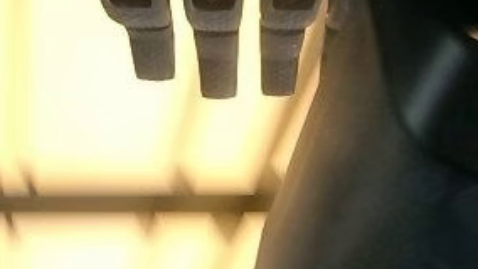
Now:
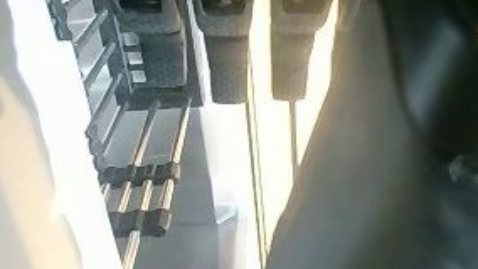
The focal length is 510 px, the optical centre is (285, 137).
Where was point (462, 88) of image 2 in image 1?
on the gripper
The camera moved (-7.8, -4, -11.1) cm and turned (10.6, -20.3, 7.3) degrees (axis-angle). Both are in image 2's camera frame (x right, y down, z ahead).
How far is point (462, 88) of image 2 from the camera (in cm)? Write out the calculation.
Match in image 1: it moves with the camera, so can't triangulate
Depth ≈ 5.0 cm
